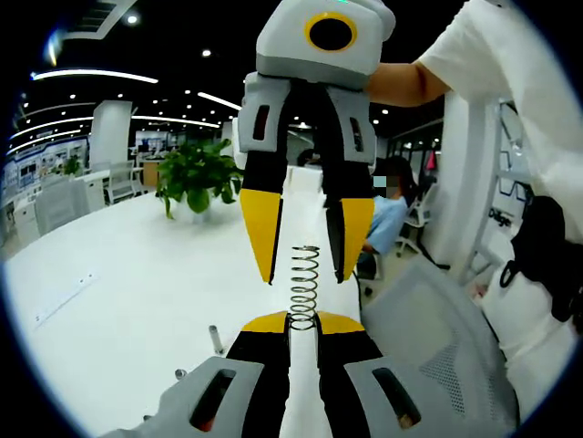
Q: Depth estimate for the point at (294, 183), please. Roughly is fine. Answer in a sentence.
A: The point at (294, 183) sits 153 centimetres from the camera.
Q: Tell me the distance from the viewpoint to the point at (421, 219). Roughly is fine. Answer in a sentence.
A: The point at (421, 219) appears at a camera distance of 208 centimetres.
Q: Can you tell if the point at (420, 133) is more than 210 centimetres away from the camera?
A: yes
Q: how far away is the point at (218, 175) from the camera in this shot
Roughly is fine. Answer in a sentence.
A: From the lens, the point at (218, 175) is about 58 centimetres away.
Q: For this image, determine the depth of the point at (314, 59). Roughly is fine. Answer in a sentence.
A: The depth of the point at (314, 59) is 9 centimetres.
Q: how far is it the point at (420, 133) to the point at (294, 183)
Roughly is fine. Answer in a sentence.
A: The Euclidean distance from the point at (420, 133) to the point at (294, 183) measures 423 centimetres.
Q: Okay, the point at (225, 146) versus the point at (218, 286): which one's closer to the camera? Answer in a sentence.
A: Comparing the point at (225, 146) with the point at (218, 286), the nearer to the camera is the point at (218, 286).
